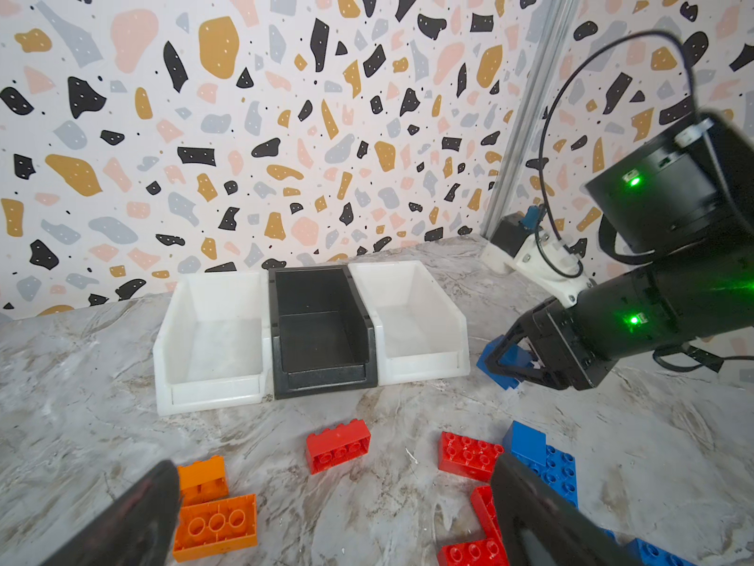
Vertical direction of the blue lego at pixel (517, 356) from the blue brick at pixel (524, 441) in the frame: up
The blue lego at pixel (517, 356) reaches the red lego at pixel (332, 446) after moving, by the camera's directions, 193 mm to the left, 79 mm down and 20 mm back.
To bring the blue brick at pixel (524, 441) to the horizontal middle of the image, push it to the left.
